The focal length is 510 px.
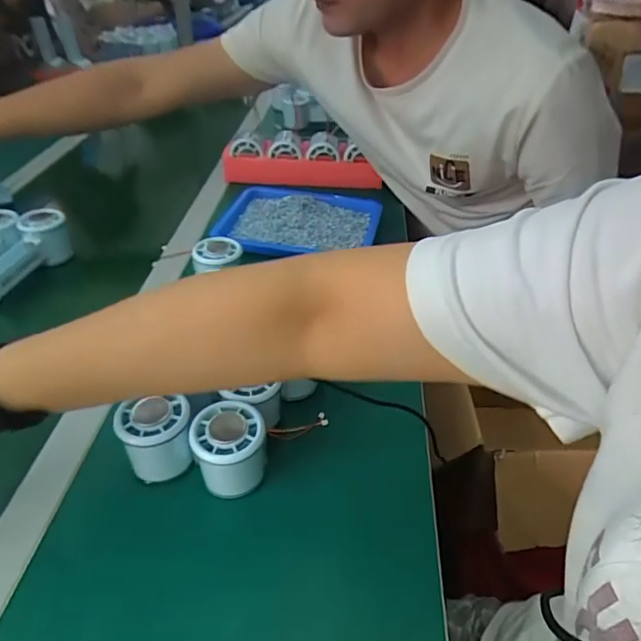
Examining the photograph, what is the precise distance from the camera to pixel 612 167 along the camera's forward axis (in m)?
0.601

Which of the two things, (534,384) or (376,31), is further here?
(376,31)

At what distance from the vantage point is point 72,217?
1.589 m

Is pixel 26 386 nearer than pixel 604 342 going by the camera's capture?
No

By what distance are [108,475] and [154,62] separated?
64.7cm

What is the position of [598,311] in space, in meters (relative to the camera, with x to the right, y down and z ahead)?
(0.121, -0.004, 0.223)

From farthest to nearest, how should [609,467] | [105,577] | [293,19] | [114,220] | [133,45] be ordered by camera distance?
[133,45], [114,220], [293,19], [105,577], [609,467]

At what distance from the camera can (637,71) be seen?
45.23 inches

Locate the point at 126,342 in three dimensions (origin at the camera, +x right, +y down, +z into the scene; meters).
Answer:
(-0.115, 0.013, 0.305)

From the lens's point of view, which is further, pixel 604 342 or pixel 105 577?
pixel 105 577

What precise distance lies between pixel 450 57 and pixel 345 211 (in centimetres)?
25.6

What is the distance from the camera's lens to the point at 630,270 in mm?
211

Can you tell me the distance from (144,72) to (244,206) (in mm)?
266

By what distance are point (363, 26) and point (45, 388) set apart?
507 millimetres

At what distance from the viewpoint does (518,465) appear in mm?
550

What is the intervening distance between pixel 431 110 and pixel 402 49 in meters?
0.130

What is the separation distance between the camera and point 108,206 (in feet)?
5.249

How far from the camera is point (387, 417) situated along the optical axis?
479 millimetres

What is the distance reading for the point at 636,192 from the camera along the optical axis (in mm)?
225

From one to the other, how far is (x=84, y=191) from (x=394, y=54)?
45.66 inches

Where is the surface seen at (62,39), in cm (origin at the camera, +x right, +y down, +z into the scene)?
(-72.5, -79.0, 144.9)

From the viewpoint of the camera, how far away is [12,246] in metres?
0.660

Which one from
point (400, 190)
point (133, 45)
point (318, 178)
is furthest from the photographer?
point (133, 45)
